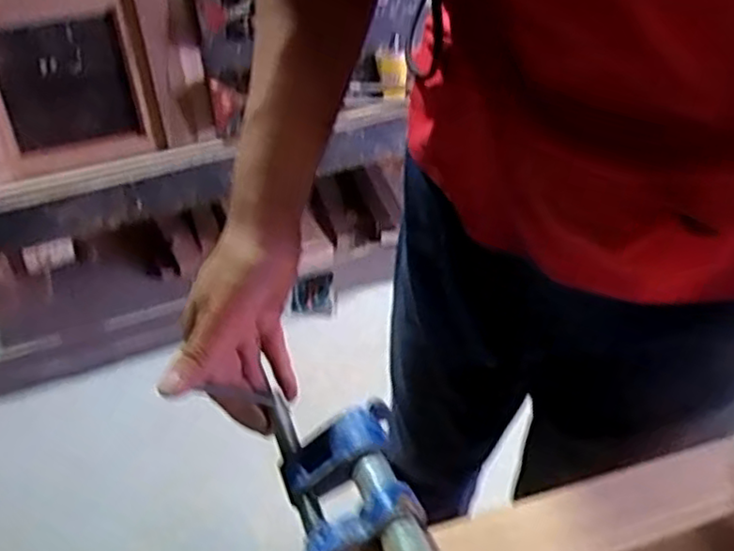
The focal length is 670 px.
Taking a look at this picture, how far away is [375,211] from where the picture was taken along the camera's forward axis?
75.83 inches

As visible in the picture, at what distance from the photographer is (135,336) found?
1.703 m

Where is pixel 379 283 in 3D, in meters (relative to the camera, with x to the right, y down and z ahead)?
(0.033, 0.022, 1.883)

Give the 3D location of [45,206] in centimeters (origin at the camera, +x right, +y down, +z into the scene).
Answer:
(-67.0, -14.4, 138.4)

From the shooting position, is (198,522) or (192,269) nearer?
(198,522)

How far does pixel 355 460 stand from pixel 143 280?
150.1 centimetres

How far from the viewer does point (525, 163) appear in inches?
18.69

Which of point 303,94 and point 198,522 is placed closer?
point 303,94

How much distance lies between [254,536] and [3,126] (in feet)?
3.264

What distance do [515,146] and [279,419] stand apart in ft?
0.850

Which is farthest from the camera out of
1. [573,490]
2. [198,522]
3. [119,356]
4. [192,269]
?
[192,269]

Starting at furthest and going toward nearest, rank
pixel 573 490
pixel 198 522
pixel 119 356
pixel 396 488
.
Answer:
1. pixel 119 356
2. pixel 198 522
3. pixel 573 490
4. pixel 396 488

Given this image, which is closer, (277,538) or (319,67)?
(319,67)

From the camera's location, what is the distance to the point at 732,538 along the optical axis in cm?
50.9

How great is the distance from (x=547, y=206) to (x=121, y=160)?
4.094 ft

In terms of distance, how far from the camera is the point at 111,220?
1.419 metres

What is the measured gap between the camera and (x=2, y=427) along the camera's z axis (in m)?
1.449

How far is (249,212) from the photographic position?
1.471 feet

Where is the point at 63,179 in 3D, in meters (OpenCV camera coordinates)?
(-0.657, -0.207, 1.439)

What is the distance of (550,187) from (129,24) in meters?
1.256

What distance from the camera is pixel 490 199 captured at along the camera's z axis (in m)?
0.510

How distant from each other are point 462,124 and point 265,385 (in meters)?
0.251

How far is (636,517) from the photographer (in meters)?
0.473
